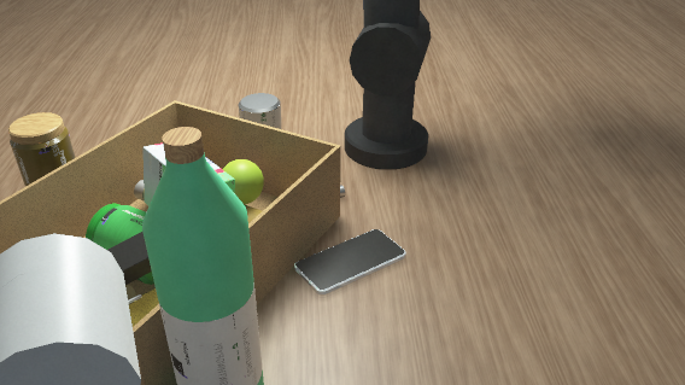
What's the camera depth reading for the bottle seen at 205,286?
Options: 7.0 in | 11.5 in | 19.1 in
19.1 in

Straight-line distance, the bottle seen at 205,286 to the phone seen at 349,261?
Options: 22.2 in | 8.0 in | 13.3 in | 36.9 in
13.3 in

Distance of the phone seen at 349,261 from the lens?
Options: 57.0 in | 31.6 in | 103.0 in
31.6 in

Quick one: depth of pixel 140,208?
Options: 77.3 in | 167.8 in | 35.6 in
35.6 in

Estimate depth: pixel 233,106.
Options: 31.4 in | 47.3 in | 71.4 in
47.3 in

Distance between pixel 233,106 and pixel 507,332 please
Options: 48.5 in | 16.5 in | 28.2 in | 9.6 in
28.2 in

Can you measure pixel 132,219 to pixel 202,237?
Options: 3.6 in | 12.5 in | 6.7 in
12.5 in

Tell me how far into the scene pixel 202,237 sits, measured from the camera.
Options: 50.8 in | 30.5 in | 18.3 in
18.3 in

